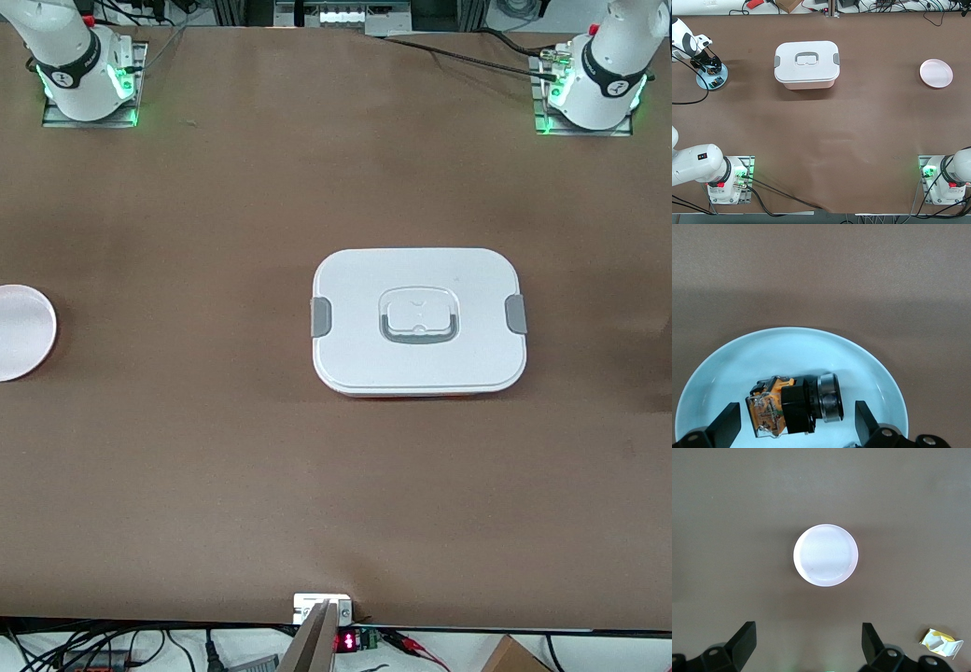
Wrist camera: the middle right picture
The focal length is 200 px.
Prompt: Gripper frame: the pale blue round plate @ (799, 349)'s up/down offset from the tool axis? [cm]
Response: up 4.8

Prompt: How far should the hand move laterally to line up with the pale blue round plate @ (799, 349)? [cm]
Response: right 0.1

